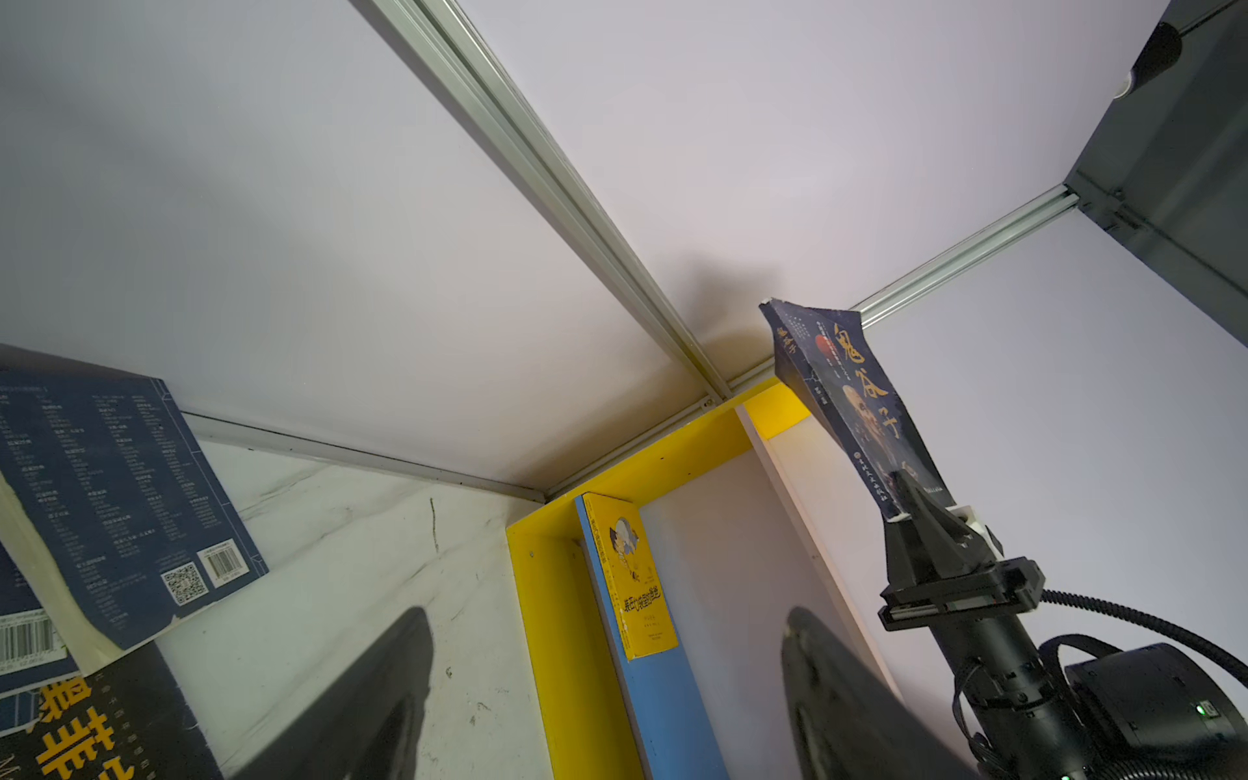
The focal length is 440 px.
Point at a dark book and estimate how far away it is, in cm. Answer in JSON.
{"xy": [829, 369], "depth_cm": 40.5}
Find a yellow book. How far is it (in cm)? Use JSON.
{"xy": [639, 605], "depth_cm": 62.4}
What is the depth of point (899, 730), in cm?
6.1
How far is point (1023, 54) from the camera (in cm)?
41.5
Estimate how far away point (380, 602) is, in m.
0.464
